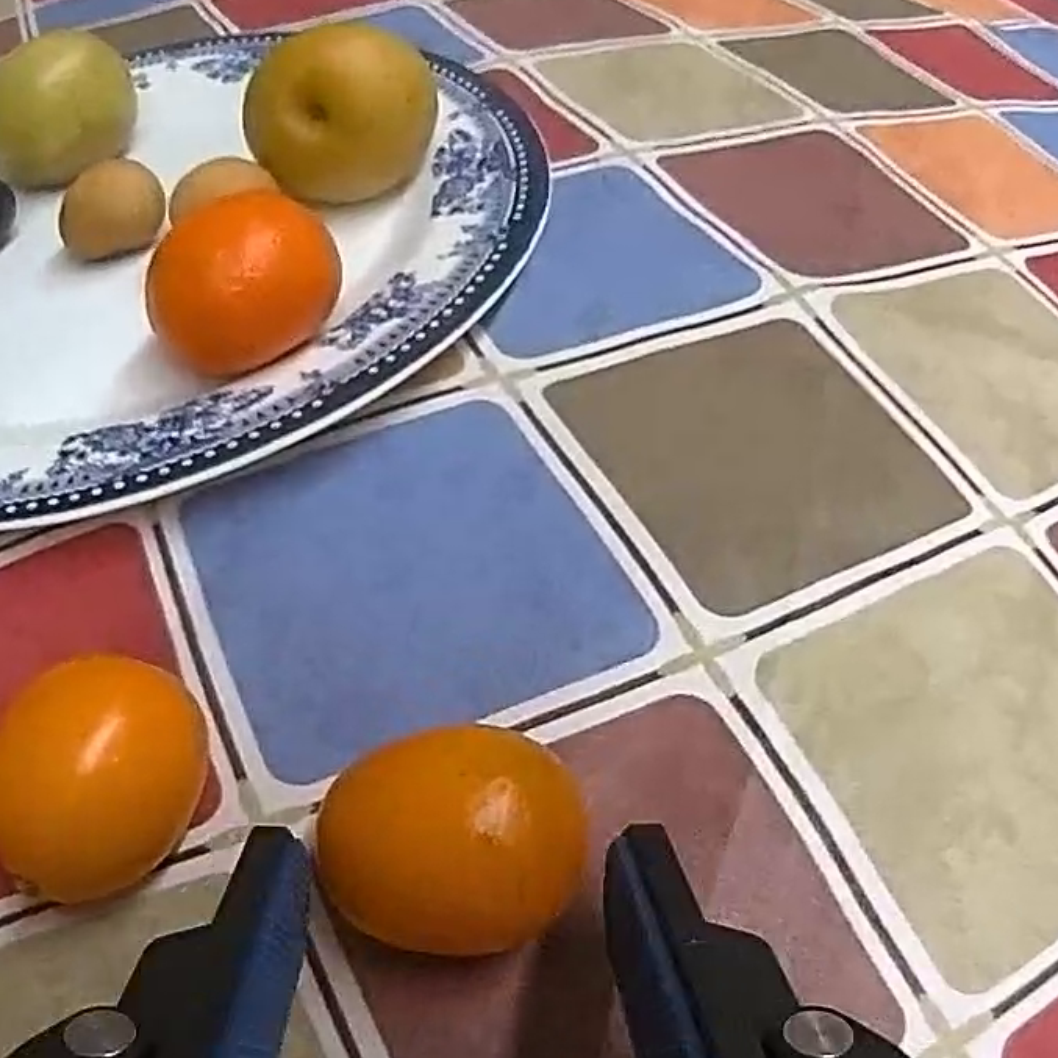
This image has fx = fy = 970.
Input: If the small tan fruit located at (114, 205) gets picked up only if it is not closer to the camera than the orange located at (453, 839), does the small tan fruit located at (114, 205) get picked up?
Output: Yes
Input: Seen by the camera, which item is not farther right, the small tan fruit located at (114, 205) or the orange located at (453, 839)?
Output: The small tan fruit
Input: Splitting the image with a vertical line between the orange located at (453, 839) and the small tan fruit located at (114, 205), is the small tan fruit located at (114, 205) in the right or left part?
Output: Left
